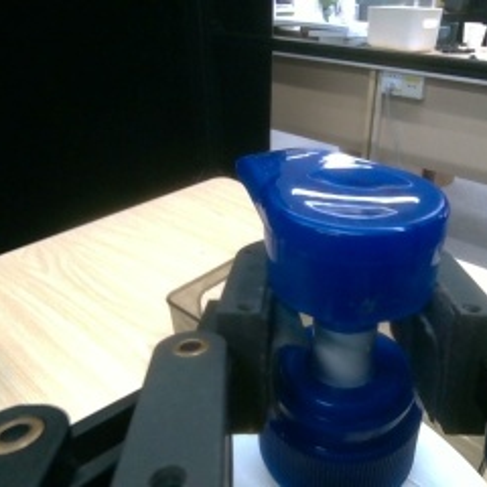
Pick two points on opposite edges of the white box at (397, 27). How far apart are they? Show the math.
Actual size: about 27.3 cm
Edges: (367, 25), (438, 31)
Size in the image = sqrt((438 - 367)^2 + (31 - 25)^2) = 71 px
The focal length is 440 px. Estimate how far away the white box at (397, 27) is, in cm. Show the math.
Depth = focal length * actual size / size in the image = 440 * 27.3 / 71 = 169.2 cm
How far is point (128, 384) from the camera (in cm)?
38.6
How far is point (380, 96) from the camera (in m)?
1.722
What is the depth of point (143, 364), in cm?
40.6
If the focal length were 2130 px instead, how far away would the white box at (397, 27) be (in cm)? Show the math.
Depth = focal length * actual size / size in the image = 2130 * 27.3 / 71 = 819.0 cm
